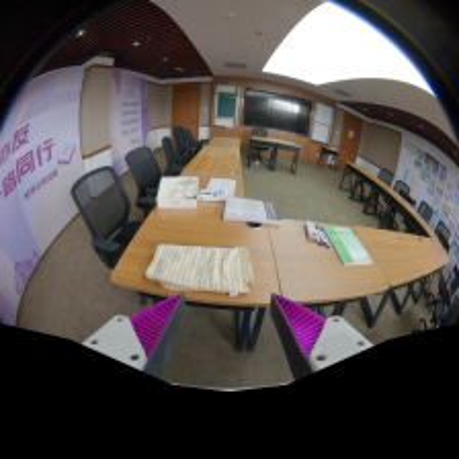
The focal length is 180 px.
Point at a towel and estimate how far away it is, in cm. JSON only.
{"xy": [199, 267], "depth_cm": 58.2}
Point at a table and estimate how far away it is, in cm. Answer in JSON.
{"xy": [287, 267], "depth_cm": 63.7}
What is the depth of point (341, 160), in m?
5.561
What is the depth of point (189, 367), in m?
0.829
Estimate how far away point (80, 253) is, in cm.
145.1
